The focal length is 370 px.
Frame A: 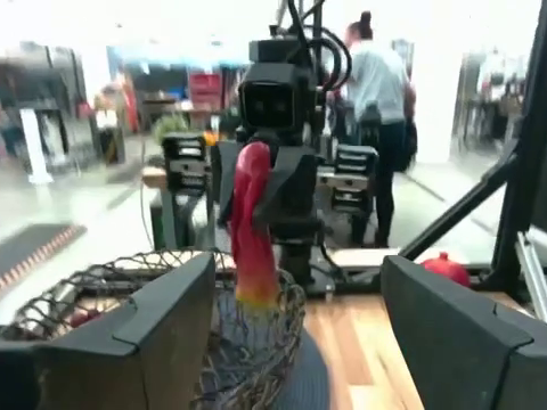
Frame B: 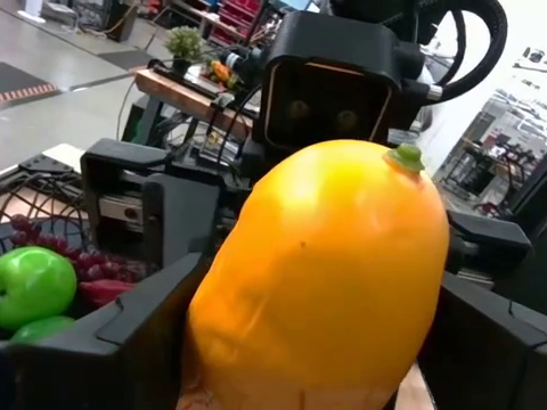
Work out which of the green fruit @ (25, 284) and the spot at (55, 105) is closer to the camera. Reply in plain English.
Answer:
Of the two, the green fruit @ (25, 284) and the spot at (55, 105), the one nearest the camera is the green fruit @ (25, 284).
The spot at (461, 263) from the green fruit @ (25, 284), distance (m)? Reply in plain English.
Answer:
Going straight from the spot at (461, 263) to the green fruit @ (25, 284) covers 0.37 meters.
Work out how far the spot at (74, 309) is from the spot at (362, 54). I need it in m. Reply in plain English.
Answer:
The spot at (74, 309) and the spot at (362, 54) are 0.39 meters apart.
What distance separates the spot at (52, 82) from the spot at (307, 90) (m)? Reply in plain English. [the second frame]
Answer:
The direct distance between the spot at (52, 82) and the spot at (307, 90) works out to 3.67 meters.
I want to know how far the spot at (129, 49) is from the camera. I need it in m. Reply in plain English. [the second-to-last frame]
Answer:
In camera coordinates, the spot at (129, 49) has a depth of 5.09 meters.
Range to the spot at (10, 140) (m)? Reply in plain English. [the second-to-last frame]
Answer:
Along the camera's viewing axis, the spot at (10, 140) is 5.03 meters out.
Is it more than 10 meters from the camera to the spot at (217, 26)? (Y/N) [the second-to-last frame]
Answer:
N.
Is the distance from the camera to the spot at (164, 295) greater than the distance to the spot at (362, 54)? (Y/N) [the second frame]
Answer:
N.
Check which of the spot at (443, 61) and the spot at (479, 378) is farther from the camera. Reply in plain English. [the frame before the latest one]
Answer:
Between the spot at (443, 61) and the spot at (479, 378), the object deeper in the scene is the spot at (443, 61).
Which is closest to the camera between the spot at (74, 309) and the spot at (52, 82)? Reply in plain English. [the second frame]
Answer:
Weighing the spot at (74, 309) against the spot at (52, 82) for camera distance, the nearer is the spot at (74, 309).
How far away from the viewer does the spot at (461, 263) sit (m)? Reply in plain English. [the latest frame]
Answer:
The spot at (461, 263) sits 0.17 meters from the camera.
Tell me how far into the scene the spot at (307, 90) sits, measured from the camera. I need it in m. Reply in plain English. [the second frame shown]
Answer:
From the lens, the spot at (307, 90) is about 0.15 meters away.
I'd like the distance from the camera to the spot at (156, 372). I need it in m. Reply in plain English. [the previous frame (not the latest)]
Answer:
Measured from the camera, the spot at (156, 372) is 0.06 meters away.
